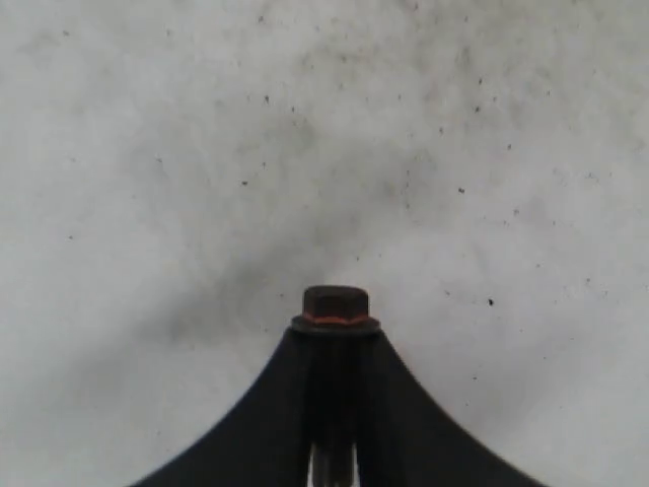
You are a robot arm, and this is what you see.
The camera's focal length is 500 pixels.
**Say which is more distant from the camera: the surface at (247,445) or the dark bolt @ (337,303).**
The dark bolt @ (337,303) sits farther back.

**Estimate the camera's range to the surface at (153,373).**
0.145 m or so.

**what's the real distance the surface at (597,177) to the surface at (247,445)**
Roughly 0.153 m in a straight line.

